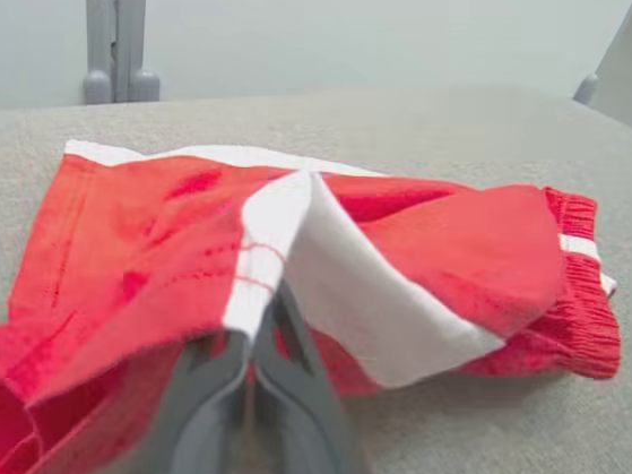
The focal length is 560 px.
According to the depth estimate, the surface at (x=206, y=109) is 42.0 cm from the camera.
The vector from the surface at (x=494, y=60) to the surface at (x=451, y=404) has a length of 97.1 cm.
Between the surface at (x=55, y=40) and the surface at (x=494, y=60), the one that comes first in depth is the surface at (x=55, y=40).
